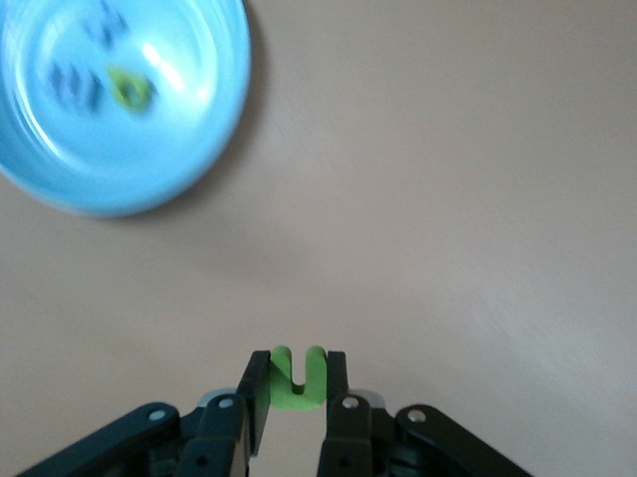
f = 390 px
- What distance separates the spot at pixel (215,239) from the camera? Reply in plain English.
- It's 26.7 cm away.
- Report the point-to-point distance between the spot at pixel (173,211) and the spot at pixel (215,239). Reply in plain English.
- It comes to 3.6 cm.
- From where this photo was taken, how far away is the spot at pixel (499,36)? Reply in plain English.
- It's roughly 24.4 cm from the lens.
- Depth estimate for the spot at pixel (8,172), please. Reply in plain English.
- 25.1 cm.
